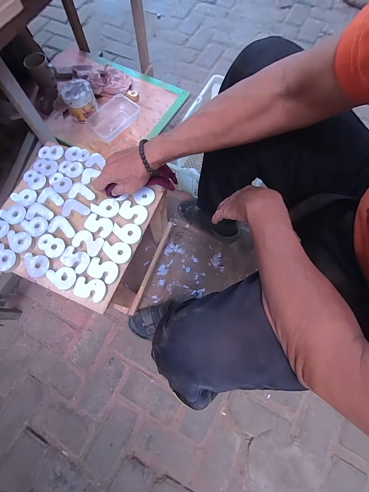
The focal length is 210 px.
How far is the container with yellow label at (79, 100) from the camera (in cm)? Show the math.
Opposite edges: (65, 82), (86, 121)
Real size ≈ 14.9 cm
Apparent size = √((86 - 65)² + (121 - 82)²) = 44 px
Distance = focal length × real size / apparent size = 210 × 14.9 / 44 = 71.1 cm
